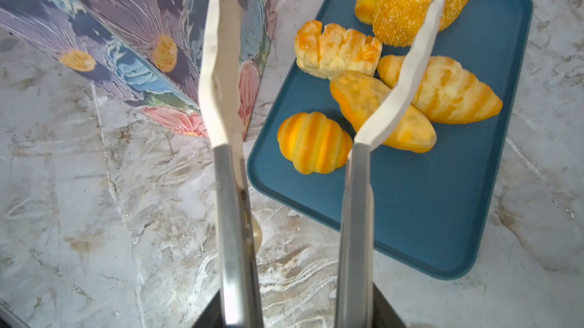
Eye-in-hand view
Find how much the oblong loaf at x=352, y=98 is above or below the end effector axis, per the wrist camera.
up 0.8 inches
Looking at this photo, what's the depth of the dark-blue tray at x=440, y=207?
about 10.4 inches
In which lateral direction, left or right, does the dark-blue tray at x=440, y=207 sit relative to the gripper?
right
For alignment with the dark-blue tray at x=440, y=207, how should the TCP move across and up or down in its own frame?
right 6.4 inches and down 3.2 inches
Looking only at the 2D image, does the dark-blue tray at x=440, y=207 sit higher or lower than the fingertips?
higher
